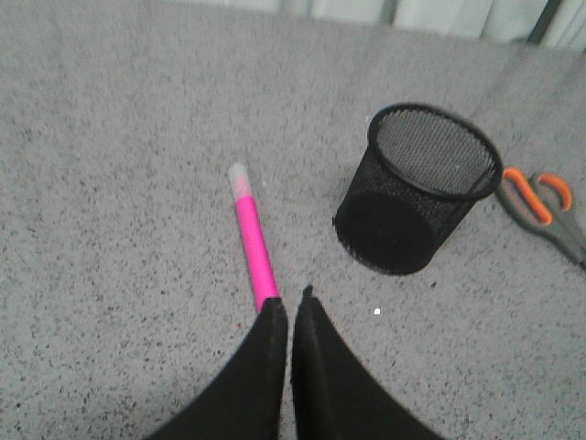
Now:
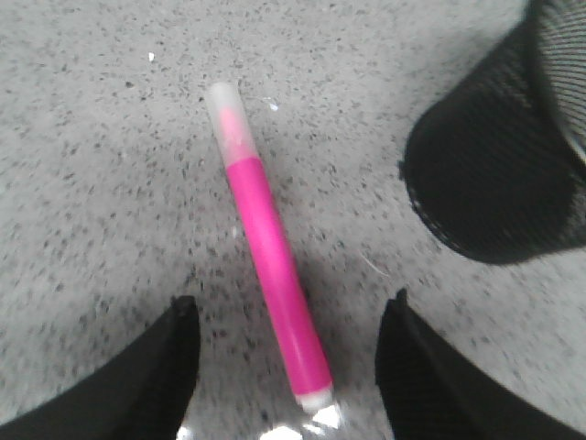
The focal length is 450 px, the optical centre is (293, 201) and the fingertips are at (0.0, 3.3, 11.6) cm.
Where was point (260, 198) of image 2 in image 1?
[252, 215]
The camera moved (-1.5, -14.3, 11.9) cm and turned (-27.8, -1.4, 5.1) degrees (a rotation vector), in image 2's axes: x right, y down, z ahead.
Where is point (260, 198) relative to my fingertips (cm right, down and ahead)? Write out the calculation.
In image 1: (252, 215)
Lens distortion: small
With the camera's turn undone = (252, 215) rotated by (27.8, 1.4, -5.1) degrees = (250, -14)
Disparity in y = -14 - 198 = -212 px
Pixels from centre = -14 - 201 = -215 px
Depth = (focal length * move down - pixels from centre * move ahead) / disparity = (450 * (-14.3) - (-215) * 11.9) / (-212) = (-6435 - (-2558.5)) / (-212) = -3876.5 / (-212) = 18.3 cm
Right of the camera = (x - centre x) * depth / focal length = (260 - 293) * 18.3 / 450 = -1.3 cm
Down from the camera = (y - centre y) * depth / focal length = (198 - 201) * 18.3 / 450 = -0.1 cm
Offset = (right, down, depth) - fingertips = (-1.3, -0.1, 18.3) - (0.0, 3.3, 11.6) = (-1.3, -3.4, 6.7) cm
Would the fingertips close on that exact spot? no
